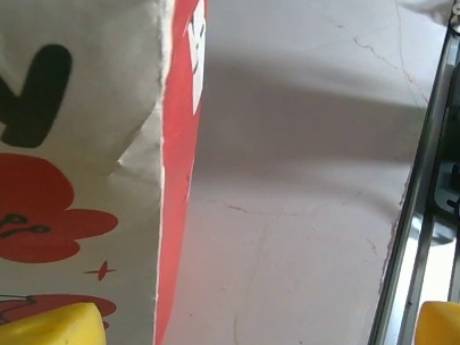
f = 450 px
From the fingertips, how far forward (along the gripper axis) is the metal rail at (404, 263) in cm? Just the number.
19.9
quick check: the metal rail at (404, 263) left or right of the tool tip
right
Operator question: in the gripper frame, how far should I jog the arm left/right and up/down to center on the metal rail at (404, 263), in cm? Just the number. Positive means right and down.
(11.2, 14.3)
